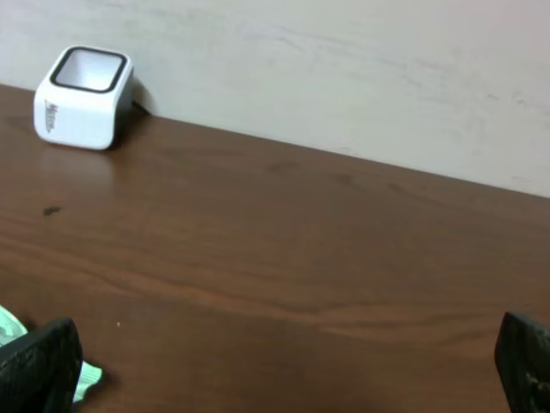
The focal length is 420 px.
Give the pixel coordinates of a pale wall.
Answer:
(388, 49)

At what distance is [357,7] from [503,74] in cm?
22.0

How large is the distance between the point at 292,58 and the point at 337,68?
63mm

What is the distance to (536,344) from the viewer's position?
81 mm

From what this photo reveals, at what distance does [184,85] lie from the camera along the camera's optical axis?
1.923ft

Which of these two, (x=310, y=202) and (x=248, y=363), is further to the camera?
(x=310, y=202)

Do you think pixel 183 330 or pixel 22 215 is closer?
pixel 183 330

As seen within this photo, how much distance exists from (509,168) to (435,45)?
227mm

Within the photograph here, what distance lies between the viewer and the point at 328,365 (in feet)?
0.974

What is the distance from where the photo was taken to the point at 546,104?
1.866 ft

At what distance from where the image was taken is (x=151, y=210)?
0.413 metres

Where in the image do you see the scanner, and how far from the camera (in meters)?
(84, 96), 0.466 meters

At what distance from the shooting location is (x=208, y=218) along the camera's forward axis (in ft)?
1.383

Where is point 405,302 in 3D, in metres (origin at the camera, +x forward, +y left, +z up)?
(0.371, -0.117, -0.086)

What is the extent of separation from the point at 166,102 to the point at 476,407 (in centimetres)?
52.1

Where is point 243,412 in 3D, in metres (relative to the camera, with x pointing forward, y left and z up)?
(0.255, 0.019, -0.126)

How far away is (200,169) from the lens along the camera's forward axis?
50.1 cm

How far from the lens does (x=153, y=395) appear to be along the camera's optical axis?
25.3cm
